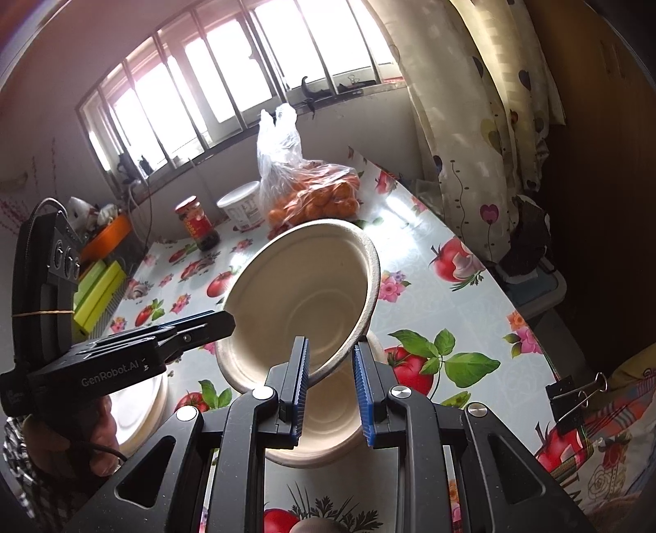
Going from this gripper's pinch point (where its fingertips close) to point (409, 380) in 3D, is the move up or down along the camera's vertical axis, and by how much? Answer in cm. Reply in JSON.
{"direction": "down", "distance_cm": 5.5}

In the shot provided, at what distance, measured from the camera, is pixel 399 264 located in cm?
32.0

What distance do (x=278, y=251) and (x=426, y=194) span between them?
623 mm

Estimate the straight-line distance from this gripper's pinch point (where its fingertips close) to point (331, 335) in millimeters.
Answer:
47

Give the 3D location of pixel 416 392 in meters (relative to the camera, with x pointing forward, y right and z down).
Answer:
(0.076, 0.031, 0.039)

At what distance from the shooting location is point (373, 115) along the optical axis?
60.4 cm

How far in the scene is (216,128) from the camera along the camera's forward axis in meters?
0.661

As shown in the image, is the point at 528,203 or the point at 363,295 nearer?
the point at 363,295

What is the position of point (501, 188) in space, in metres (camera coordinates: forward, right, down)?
(0.383, 0.338, -0.175)

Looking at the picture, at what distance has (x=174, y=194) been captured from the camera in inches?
27.63

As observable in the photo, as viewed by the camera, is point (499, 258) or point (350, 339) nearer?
point (350, 339)

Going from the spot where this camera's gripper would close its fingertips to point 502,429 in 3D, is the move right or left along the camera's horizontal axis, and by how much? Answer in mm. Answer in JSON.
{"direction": "right", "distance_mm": 52}

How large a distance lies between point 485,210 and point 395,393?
1.613 ft

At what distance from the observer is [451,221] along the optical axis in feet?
1.601

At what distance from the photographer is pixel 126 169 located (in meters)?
0.648

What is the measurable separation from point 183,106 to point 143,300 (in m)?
0.586

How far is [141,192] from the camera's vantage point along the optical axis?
2.251 ft

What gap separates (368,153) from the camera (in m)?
0.668

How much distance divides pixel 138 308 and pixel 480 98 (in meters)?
0.887

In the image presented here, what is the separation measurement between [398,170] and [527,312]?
1.835ft

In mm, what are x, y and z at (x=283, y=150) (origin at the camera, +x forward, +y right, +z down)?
(361, -69, -204)

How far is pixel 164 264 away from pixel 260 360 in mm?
667

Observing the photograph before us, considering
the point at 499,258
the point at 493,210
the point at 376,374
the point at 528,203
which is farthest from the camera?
the point at 528,203

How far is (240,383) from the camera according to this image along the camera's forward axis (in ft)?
0.451

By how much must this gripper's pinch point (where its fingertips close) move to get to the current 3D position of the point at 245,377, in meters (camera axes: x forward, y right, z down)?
(0.017, -0.054, 0.027)

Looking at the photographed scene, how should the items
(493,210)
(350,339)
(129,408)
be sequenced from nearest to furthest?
1. (350,339)
2. (129,408)
3. (493,210)

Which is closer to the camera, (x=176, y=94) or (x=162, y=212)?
(x=176, y=94)
